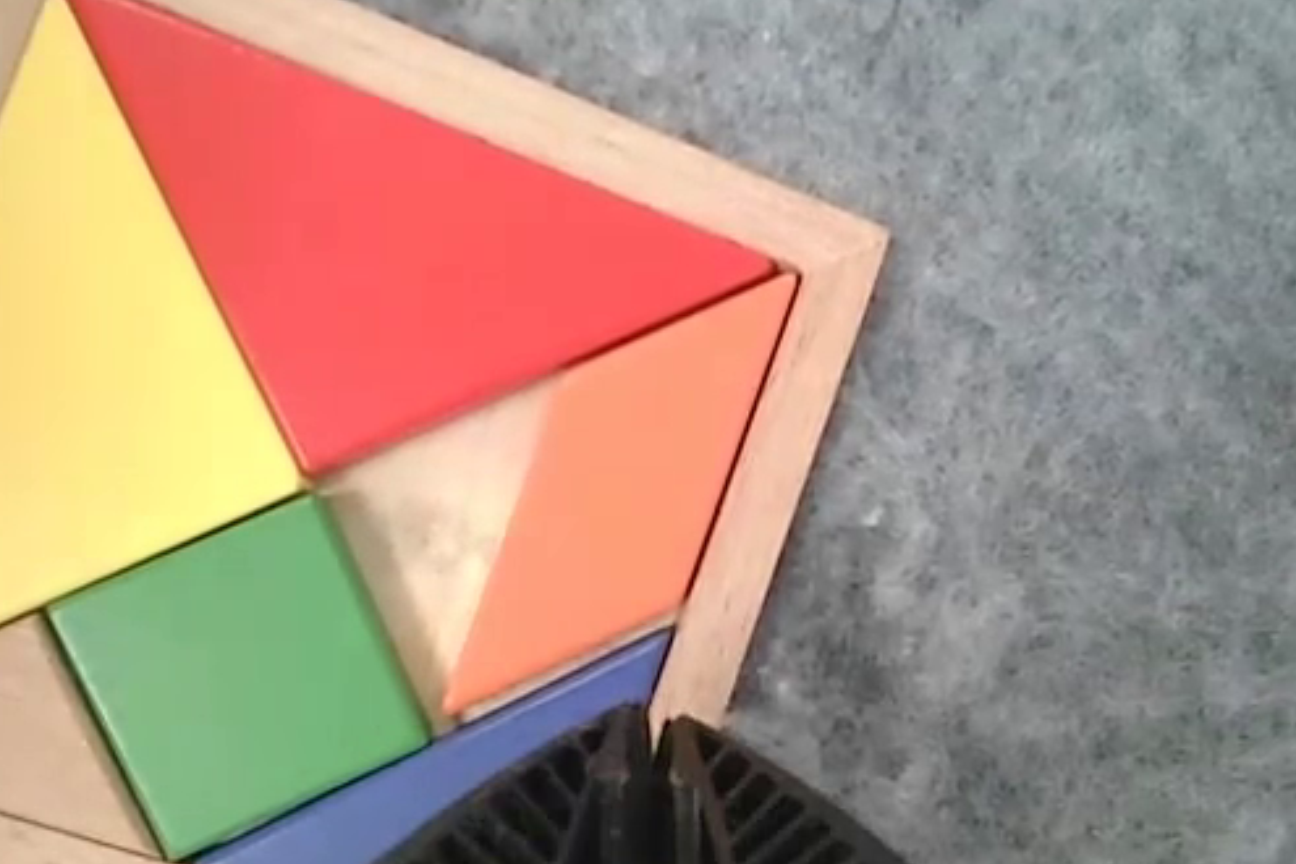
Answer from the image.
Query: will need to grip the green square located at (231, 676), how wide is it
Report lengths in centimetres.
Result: The real-world width of the green square located at (231, 676) is close to 3.5 centimetres.
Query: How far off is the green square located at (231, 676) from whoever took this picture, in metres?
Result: Seen from the camera, the green square located at (231, 676) lies at a depth of 0.150 metres.
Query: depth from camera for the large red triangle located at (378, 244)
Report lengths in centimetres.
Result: From the viewpoint of this photo, the large red triangle located at (378, 244) is 15.3 centimetres away.
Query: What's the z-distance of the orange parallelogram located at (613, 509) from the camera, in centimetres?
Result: The camera is separated from the orange parallelogram located at (613, 509) by 15.9 centimetres.
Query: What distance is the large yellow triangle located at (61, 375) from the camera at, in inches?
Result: In camera coordinates, the large yellow triangle located at (61, 375) has a depth of 5.8 inches.
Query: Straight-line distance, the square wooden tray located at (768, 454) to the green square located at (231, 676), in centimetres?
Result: A string stretched from the square wooden tray located at (768, 454) to the green square located at (231, 676) would measure 7.5 centimetres.
